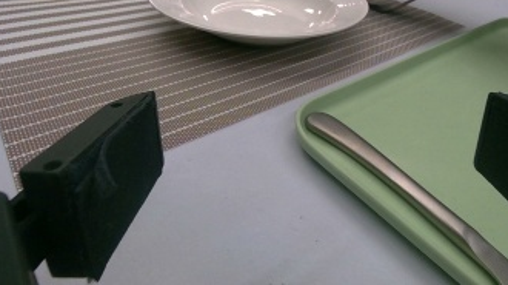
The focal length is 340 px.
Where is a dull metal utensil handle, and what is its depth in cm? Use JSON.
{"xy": [325, 127], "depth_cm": 20.7}
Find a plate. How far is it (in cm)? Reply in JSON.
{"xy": [257, 3], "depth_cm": 38.3}
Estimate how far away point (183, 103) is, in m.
0.23
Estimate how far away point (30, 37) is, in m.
0.28
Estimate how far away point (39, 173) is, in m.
0.06
